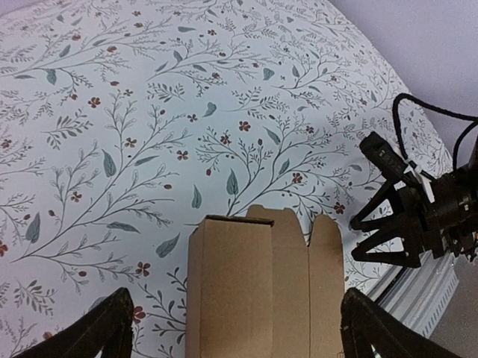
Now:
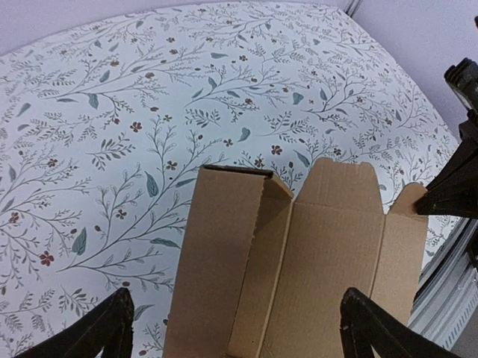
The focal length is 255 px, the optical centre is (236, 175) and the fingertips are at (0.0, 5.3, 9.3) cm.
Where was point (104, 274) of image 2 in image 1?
[60, 264]
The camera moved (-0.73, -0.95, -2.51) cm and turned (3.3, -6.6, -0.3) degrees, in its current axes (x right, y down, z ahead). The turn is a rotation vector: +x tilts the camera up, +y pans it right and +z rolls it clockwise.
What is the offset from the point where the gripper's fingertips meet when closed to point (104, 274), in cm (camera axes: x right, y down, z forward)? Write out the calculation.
Same point in image 1: (60, 264)
Lens distortion: too large to triangulate
Depth ~ 23.9 cm
Right of the camera ~ -14.4 cm
Down from the camera ~ 10.9 cm
From the fingertips = (right, down, depth) - fingertips = (-14.4, 10.9, 23.9) - (0.0, 5.3, 9.3) = (-14.4, 5.6, 14.6) cm
Would the fingertips close on that exact spot? no
